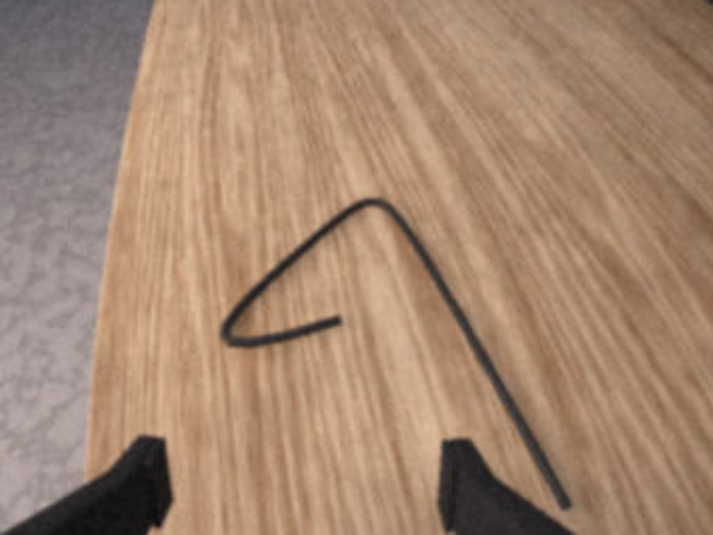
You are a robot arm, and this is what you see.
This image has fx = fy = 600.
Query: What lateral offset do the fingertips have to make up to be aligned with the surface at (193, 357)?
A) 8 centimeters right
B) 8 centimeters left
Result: B
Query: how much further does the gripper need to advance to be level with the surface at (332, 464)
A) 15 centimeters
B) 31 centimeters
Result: A
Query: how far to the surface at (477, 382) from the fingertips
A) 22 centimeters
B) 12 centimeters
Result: A
